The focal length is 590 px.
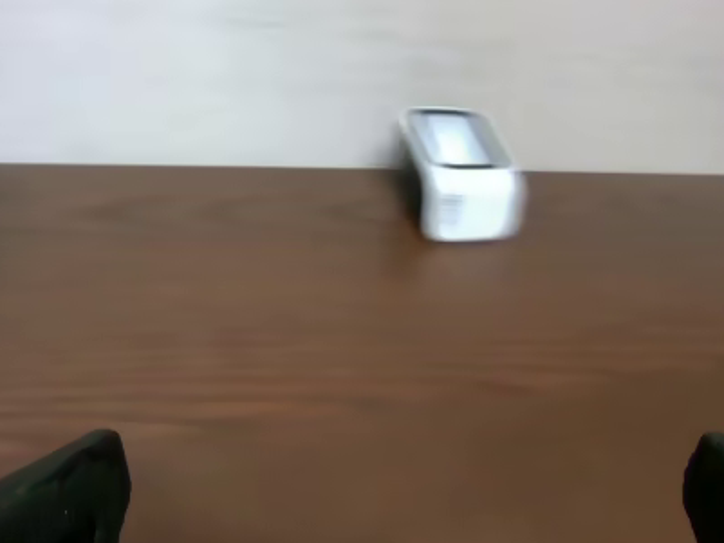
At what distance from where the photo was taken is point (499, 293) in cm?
46.6

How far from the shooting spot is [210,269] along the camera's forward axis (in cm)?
44.9

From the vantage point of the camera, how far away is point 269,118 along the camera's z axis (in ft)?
1.896

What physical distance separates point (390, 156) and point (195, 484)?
16.85 inches

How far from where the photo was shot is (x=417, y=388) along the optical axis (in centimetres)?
36.4

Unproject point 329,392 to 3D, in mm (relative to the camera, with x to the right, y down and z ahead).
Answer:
(-19, 72, 354)

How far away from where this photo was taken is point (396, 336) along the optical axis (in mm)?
405

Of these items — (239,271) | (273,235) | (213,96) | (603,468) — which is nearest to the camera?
(603,468)

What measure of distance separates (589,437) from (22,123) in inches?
20.38

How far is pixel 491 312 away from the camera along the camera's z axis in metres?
0.441

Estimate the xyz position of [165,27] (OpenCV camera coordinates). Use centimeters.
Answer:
(-16.8, -21.0, 51.0)

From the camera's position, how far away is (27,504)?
7.9 cm

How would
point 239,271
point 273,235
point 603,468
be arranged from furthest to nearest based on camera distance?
point 273,235
point 239,271
point 603,468

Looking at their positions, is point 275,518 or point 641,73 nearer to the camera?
point 275,518

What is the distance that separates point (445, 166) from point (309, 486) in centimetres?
29.8

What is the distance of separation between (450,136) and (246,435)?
335 millimetres

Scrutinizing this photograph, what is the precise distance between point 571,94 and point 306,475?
0.540 meters

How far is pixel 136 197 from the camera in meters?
0.527

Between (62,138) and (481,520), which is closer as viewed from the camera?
(481,520)

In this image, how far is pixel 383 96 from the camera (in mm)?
596

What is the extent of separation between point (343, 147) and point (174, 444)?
1.258 ft

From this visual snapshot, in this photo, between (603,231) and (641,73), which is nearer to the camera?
(603,231)

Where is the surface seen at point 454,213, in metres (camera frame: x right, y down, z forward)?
(0.080, -0.050, 0.504)
